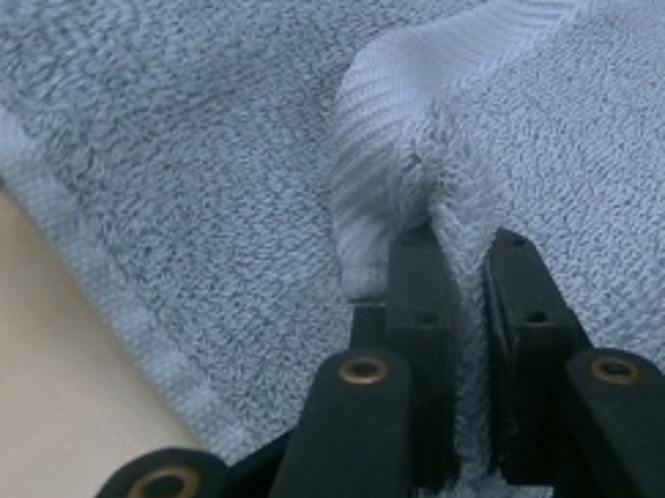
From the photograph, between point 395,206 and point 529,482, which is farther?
point 395,206

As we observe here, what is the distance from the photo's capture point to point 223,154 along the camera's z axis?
111 mm

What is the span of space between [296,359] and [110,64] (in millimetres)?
59

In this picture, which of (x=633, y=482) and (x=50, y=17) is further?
(x=50, y=17)

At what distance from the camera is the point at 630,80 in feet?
0.50

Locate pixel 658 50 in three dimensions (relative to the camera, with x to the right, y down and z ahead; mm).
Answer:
(94, -57, 159)

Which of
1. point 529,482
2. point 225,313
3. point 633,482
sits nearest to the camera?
point 633,482

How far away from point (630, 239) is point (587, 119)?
41 mm

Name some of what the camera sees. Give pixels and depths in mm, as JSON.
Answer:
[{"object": "folded towel", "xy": [641, 127], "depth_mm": 139}]

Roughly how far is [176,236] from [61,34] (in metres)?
0.04

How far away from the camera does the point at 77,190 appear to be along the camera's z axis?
101mm

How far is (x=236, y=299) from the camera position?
0.10 meters

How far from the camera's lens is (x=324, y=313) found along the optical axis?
9.9 centimetres

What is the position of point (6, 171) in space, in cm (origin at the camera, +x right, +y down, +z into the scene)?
(-5.1, -1.2, 9.9)

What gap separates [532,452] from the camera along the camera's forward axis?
7.5cm

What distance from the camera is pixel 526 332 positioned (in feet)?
0.24

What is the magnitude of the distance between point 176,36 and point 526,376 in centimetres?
8.5

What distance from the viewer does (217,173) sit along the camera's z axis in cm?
10.9
